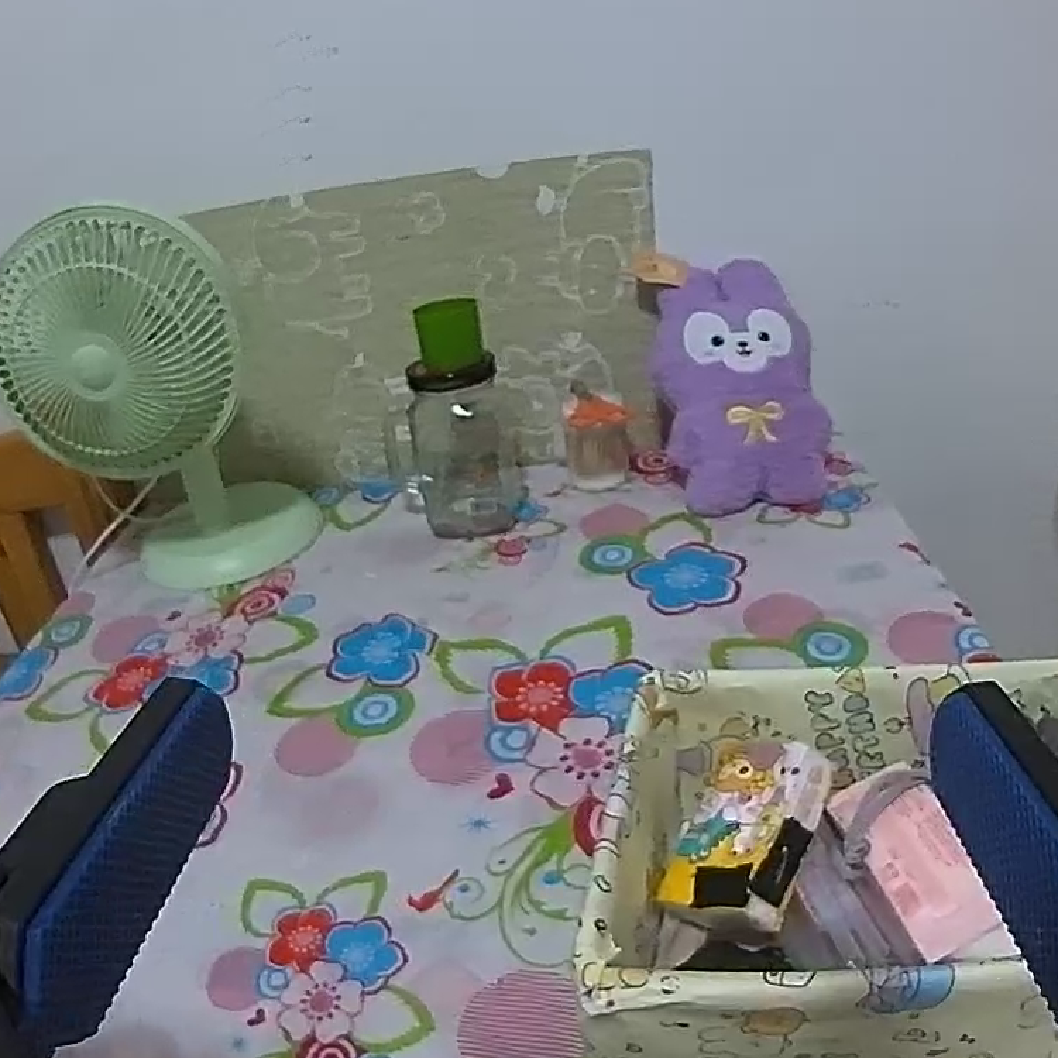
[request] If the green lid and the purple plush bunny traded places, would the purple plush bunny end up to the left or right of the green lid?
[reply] Left.
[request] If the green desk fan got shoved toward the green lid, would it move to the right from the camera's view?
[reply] Yes.
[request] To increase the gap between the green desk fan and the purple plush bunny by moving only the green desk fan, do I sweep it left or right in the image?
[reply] Left.
